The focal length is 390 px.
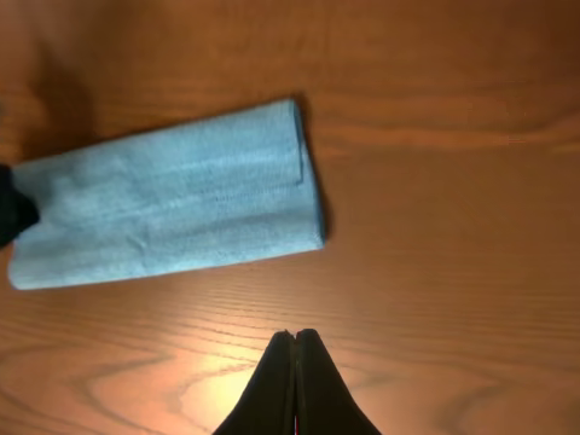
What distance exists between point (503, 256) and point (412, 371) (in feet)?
0.378

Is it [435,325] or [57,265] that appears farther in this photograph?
[57,265]

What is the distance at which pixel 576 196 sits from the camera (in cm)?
29.0

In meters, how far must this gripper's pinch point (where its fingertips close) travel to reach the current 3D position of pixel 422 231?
0.244

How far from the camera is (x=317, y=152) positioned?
0.331 m

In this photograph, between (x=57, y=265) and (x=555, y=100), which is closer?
(x=555, y=100)

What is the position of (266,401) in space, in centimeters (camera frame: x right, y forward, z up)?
(-0.4, 6.2, -2.9)

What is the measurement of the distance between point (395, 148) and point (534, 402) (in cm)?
22.3

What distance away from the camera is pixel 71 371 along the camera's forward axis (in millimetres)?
379

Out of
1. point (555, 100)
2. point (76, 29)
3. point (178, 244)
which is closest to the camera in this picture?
point (555, 100)

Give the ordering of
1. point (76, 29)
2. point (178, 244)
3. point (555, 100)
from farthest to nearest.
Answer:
point (76, 29) → point (178, 244) → point (555, 100)

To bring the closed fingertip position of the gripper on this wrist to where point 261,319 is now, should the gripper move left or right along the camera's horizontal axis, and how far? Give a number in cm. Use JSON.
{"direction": "left", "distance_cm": 2.4}

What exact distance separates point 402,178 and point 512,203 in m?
0.085

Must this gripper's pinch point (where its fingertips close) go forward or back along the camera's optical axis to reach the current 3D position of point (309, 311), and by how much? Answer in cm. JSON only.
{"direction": "forward", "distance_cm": 23.7}

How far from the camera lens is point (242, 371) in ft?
1.129

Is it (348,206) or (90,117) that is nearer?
(348,206)

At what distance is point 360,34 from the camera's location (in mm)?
323

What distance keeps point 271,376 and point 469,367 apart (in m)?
0.290

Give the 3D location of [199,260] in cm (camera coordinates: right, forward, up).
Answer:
(-7.8, 34.1, -3.7)

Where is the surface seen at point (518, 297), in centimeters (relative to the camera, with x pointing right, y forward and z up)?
(17.5, 29.9, -6.2)

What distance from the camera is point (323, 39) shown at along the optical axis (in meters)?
0.329

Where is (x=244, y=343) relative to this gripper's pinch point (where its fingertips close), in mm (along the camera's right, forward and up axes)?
(-39, 249, -76)

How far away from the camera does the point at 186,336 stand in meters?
0.355

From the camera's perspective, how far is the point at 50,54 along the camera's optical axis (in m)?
0.384

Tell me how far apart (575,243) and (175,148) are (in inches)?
12.96

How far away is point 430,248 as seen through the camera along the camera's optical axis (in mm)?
312

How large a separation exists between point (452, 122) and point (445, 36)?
0.069 m
